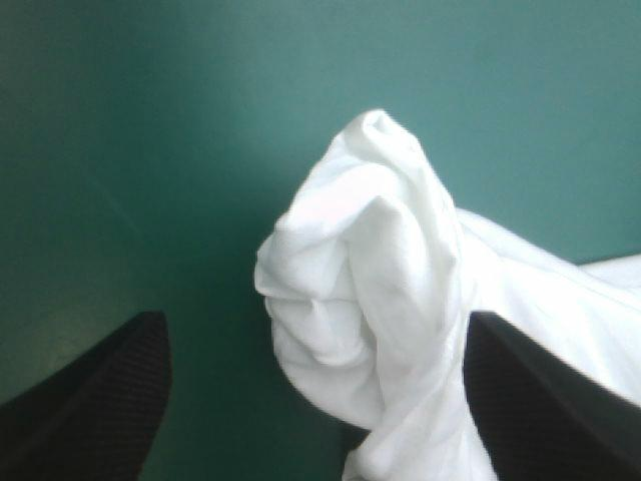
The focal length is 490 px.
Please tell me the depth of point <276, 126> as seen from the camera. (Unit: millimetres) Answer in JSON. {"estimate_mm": 186}
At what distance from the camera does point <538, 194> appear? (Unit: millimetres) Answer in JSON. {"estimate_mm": 192}
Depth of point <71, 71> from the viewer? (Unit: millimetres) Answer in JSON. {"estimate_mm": 181}
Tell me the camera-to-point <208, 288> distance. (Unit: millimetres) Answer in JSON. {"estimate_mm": 187}
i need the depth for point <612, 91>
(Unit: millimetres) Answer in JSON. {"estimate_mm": 193}
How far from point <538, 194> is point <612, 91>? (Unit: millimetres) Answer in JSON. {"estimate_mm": 49}
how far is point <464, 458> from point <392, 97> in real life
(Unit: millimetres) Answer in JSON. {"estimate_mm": 137}
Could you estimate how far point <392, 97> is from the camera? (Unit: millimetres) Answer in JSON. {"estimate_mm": 188}
